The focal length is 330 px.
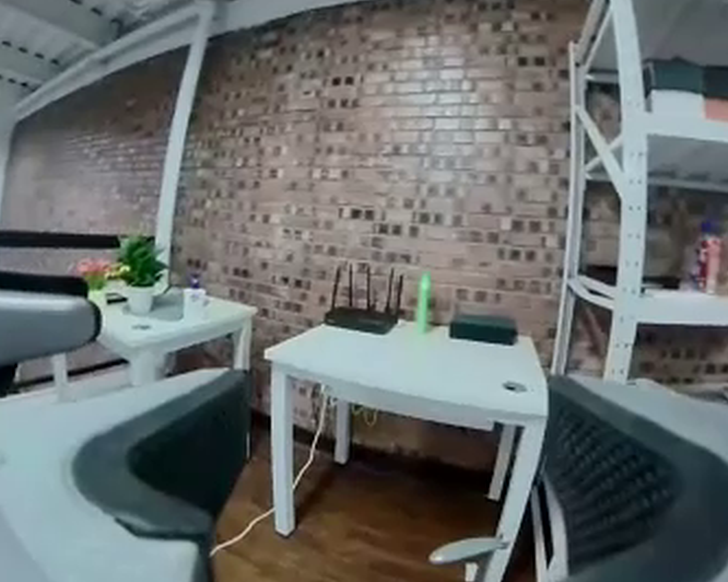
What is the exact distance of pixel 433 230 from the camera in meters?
1.36

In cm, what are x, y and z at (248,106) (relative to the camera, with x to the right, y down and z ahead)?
(-68.7, -101.7, 165.3)

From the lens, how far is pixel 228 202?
1767 millimetres

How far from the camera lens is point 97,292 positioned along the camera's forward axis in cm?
106.9

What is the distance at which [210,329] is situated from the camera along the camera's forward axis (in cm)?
121.7

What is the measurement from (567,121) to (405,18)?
3.050ft

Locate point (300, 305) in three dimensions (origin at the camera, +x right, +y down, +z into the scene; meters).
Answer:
(-0.312, 0.074, 1.659)

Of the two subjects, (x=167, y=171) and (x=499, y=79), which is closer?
(x=499, y=79)

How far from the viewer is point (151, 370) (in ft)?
3.29

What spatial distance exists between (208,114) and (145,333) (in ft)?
4.80

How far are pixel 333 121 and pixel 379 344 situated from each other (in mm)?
1065

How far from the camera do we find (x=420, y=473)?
5.013 ft

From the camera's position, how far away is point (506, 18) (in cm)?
107.4

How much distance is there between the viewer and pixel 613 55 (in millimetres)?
812

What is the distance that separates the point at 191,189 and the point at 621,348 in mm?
2193

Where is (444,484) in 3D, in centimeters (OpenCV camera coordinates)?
(35.2, 91.2, 147.6)

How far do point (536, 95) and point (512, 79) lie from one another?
12.6 centimetres

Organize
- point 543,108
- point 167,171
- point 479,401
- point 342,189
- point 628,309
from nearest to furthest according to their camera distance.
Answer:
point 628,309 → point 479,401 → point 543,108 → point 342,189 → point 167,171

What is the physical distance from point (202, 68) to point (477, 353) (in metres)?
2.31

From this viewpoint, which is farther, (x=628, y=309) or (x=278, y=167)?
(x=278, y=167)

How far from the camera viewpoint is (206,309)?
134.6 centimetres

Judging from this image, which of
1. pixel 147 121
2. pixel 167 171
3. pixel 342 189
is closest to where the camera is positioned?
pixel 342 189

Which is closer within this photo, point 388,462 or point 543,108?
point 543,108
